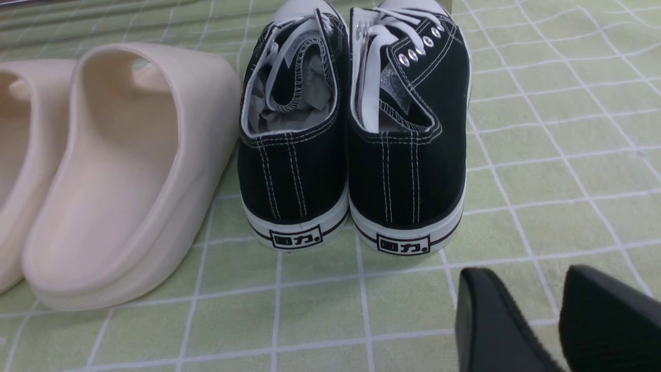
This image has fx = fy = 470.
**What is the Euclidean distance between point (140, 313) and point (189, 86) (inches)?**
The direct distance between point (140, 313) and point (189, 86) works out to 6.2 in.

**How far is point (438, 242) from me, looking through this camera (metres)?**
The estimated depth of point (438, 242) from the camera is 0.276 m.

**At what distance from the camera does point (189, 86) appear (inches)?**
The range from the camera to point (189, 86) is 13.1 in.

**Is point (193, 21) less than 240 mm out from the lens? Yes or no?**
no

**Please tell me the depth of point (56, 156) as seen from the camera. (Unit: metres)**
Point (56, 156) sits 0.332 m from the camera.

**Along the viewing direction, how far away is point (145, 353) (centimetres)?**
Along the camera's viewing axis, point (145, 353) is 25.7 cm out.

